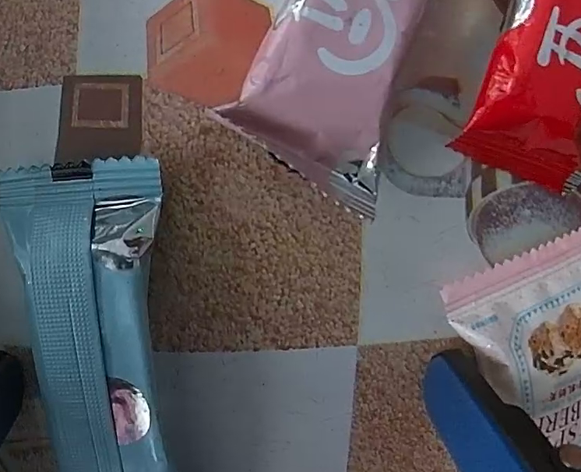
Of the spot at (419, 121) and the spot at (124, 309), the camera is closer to the spot at (124, 309).
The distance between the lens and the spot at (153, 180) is 3.7 in.
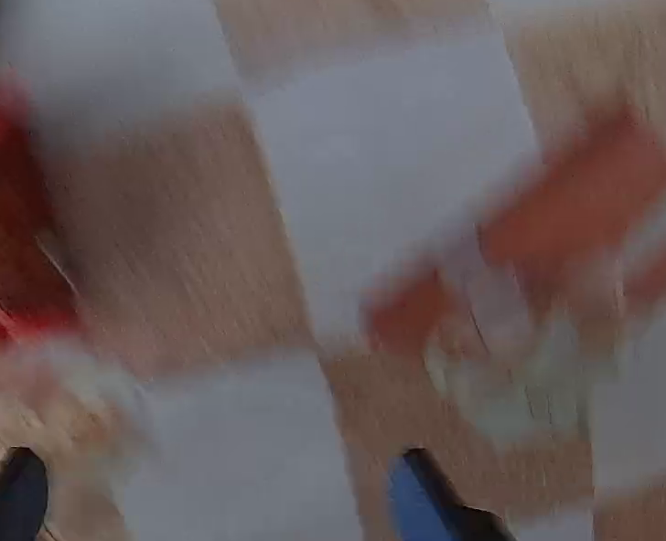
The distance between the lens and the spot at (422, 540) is 3.6 in.
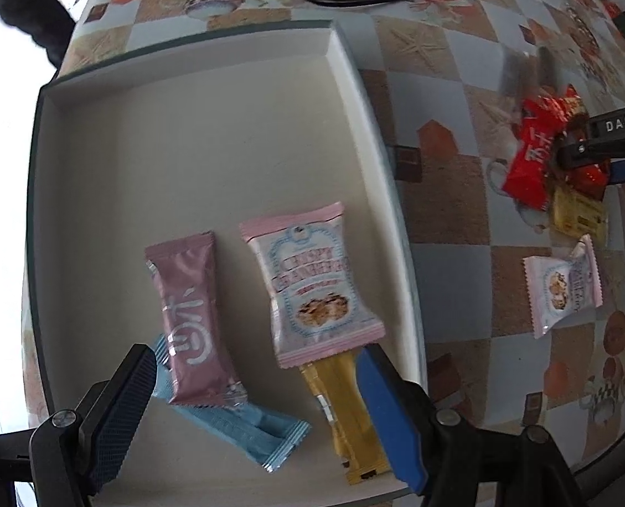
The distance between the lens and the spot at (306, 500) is 6.1 in.
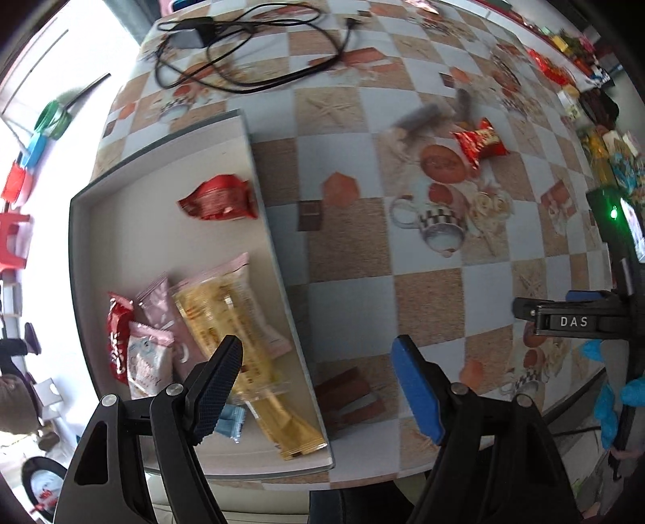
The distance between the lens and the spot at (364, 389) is 7.2 in.
